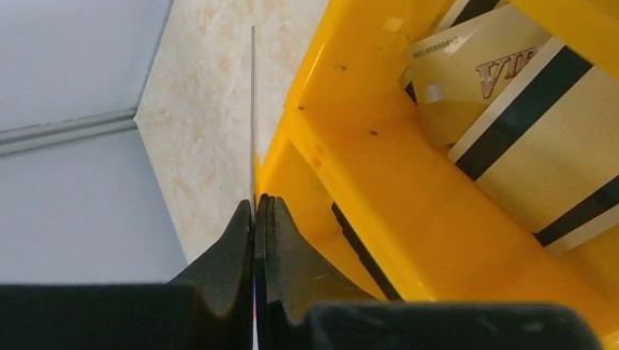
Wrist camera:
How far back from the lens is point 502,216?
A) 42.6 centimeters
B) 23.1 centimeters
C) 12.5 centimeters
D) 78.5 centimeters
B) 23.1 centimeters
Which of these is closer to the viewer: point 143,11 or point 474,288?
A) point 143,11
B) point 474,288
B) point 474,288
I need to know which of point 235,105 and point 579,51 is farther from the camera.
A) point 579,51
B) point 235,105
B) point 235,105
